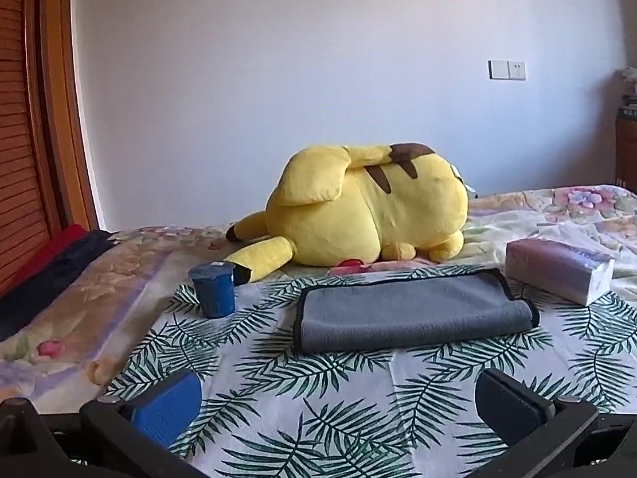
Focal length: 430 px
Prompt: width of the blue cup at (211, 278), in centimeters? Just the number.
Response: 5.0

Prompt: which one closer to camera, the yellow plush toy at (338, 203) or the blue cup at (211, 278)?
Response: blue cup

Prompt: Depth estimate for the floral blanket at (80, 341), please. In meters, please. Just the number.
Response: 0.505

